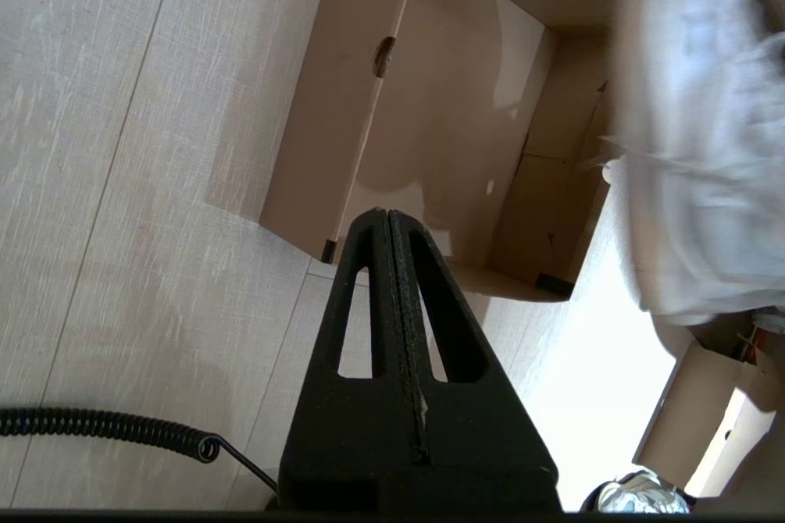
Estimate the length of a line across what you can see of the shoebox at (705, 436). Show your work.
Actual span ≈ 27.6 cm
Edges: (682, 488), (740, 361)
Span in pixels = √((740 − 682)² + (488 − 361)²) = 140 px
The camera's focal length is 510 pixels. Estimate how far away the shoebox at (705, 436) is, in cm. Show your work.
Distance from the camera = focal length × actual span / span in pixels = 510 × 27.6 / 140 = 100.5 cm
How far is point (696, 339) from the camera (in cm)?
106.1
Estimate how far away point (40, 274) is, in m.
0.367
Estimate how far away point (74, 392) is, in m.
0.403
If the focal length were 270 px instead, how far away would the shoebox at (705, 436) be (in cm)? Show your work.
Distance from the camera = focal length × actual span / span in pixels = 270 × 27.6 / 140 = 53.2 cm
